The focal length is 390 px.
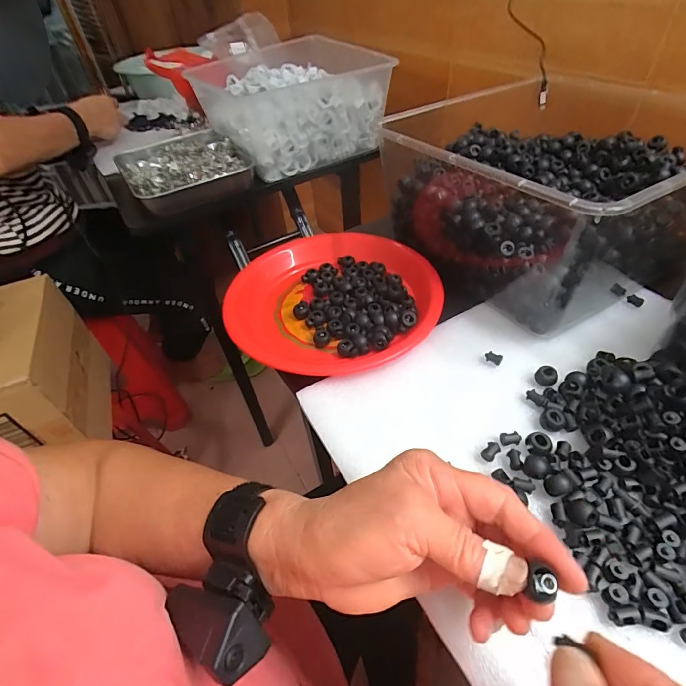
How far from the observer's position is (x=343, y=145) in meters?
0.719

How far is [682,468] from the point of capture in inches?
10.43

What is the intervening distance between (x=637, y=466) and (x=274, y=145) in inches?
24.90

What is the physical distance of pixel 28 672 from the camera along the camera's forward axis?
15.8cm

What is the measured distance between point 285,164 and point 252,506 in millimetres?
602

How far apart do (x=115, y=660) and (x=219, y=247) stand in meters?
0.753

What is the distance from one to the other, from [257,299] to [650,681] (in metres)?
0.406

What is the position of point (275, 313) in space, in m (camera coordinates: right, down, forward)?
(-0.075, -0.033, 0.436)

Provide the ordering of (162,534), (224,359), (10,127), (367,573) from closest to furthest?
(367,573) < (162,534) < (10,127) < (224,359)

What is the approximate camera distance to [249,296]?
1.451ft

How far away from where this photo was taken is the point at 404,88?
0.957m

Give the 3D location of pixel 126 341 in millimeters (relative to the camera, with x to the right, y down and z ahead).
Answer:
(-553, -3, 1005)

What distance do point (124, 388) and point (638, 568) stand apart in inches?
42.51

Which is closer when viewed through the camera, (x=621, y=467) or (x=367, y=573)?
(x=367, y=573)

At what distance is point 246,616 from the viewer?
20.6cm

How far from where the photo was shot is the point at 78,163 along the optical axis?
722 millimetres

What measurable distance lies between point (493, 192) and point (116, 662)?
49.1 centimetres

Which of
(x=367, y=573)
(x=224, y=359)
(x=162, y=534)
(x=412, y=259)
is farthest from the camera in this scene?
(x=224, y=359)

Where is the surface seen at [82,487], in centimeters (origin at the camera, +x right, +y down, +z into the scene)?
(-18.4, 10.2, 27.9)

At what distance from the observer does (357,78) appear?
2.145 ft

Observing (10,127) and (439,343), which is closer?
(439,343)

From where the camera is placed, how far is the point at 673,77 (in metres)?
0.604

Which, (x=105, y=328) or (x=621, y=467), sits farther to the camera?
(x=105, y=328)
